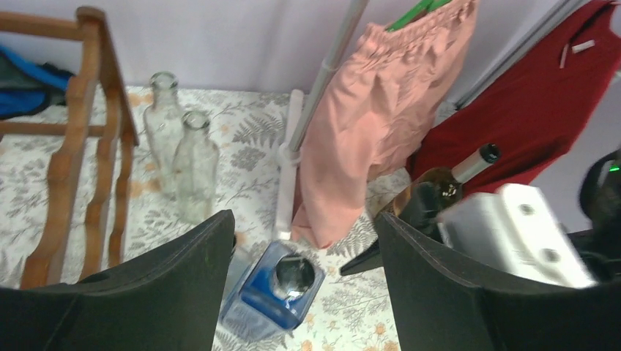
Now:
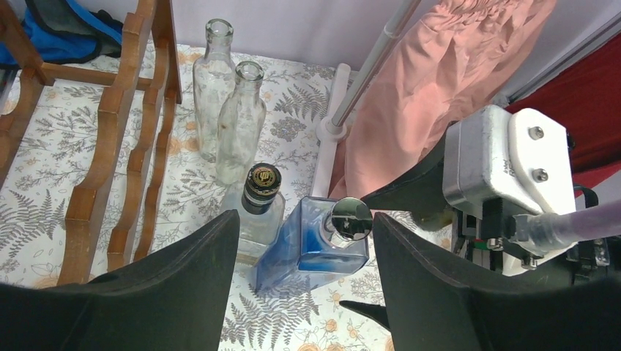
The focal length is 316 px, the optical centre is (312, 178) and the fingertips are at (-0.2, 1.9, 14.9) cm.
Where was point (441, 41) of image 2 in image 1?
[365, 81]
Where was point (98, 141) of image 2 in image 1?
[50, 202]
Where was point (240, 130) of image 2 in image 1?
[197, 170]
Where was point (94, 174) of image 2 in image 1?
[46, 241]
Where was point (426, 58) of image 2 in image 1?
[353, 97]
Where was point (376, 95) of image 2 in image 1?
[316, 131]
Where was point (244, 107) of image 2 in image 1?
[196, 151]
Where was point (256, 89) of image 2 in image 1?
[206, 134]
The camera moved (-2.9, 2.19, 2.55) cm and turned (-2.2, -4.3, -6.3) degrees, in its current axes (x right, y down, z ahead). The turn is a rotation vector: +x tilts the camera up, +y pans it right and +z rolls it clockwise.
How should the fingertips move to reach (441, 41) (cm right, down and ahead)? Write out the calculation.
In image 1: (365, 81)
Lens distortion: small
Corrected for the turn = (365, 81) rotated by (2.2, 4.3, 6.3) degrees = (402, 74)
Parallax in x = 402 - 441 = -39 px
Pixels from centre = 402 - 312 = 90 px
Depth = (focal length * move right - pixels from centre * move ahead) / parallax = (316 * (-2.9) - 90 * 2.55) / (-39) = (-916.4 - 229.5) / (-39) = -1145.9 / (-39) = 29.4 cm
Right of the camera ≈ 12.2 cm
Down from the camera ≈ -13.0 cm
Offset = (right, down, depth) - fingertips = (12.2, -13.0, 29.4) - (-0.2, 1.9, 14.9) = (12.4, -14.9, 14.5) cm
Is that point where the fingertips would close? no
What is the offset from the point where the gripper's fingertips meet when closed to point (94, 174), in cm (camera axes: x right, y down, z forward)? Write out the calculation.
In image 1: (46, 241)
Lens distortion: small
Corrected for the turn = (46, 241) rotated by (2.2, 4.3, 6.3) degrees = (81, 199)
Parallax in y = 199 - 174 = 25 px
Pixels from centre = 199 - 178 = 21 px
Depth = (focal length * move down - pixels from centre * move ahead) / parallax = (316 * 2.19 - 21 * 2.55) / 25 = (692.04 - 53.55) / 25 = 638.49 / 25 = 25.5 cm
Right of the camera ≈ -17.8 cm
Down from the camera ≈ -0.4 cm
Offset = (right, down, depth) - fingertips = (-17.8, -0.4, 25.5) - (-0.2, 1.9, 14.9) = (-17.6, -2.3, 10.6) cm
Is that point where the fingertips would close? no
